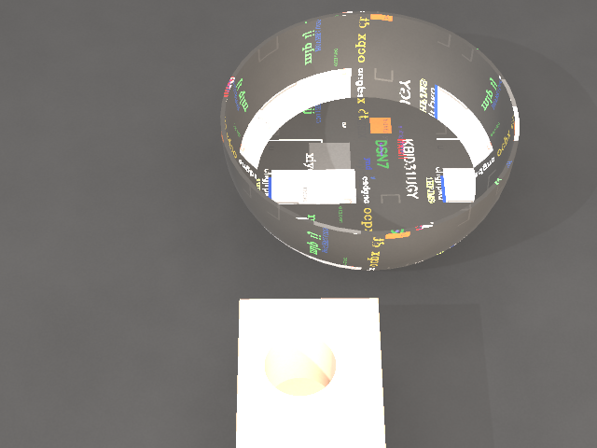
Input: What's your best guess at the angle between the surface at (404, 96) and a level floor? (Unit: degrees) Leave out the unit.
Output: 54
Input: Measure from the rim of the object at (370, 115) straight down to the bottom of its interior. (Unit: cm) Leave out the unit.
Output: 3.7
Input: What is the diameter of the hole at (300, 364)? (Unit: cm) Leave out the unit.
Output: 2.4
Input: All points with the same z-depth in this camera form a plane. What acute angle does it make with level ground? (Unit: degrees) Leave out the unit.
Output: 38
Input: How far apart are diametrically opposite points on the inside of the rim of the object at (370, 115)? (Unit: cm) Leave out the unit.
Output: 11.1
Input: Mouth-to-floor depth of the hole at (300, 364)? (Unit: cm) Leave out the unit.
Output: 2.8
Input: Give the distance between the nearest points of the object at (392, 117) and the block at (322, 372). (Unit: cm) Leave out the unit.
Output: 2.6
